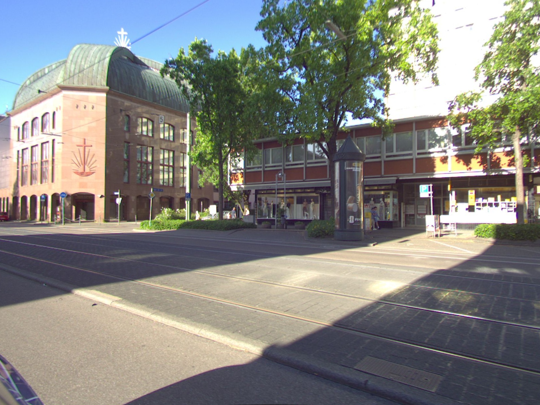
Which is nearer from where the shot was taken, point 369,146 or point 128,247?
point 128,247

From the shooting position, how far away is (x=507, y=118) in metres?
19.3

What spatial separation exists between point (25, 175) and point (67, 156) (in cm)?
1424

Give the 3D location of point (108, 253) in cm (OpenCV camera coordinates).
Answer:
(-520, 162, 1088)

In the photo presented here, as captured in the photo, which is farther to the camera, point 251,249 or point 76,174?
point 76,174

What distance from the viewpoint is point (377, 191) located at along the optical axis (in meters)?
28.3

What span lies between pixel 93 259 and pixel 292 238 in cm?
1152

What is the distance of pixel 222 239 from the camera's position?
19.1 meters

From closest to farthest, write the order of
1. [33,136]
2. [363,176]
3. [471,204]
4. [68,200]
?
[363,176], [471,204], [68,200], [33,136]

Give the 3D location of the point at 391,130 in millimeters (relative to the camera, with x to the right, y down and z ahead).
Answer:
(8300, -4799, 22897)

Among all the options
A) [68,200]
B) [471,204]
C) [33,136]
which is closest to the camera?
[471,204]

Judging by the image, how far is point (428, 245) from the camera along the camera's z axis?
50.7 ft

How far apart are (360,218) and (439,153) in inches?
408

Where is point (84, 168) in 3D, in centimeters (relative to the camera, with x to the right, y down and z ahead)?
(-2270, -399, 4134)

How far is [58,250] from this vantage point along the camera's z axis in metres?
12.0

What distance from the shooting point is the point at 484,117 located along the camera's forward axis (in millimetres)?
19042

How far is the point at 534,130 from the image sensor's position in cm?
1885

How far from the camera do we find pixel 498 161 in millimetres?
21348

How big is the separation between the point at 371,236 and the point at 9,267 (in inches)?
652

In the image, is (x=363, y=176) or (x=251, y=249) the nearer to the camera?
(x=251, y=249)

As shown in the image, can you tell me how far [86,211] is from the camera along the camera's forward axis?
49.1m

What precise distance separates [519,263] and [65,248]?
15.2 metres

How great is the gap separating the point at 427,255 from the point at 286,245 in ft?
19.8
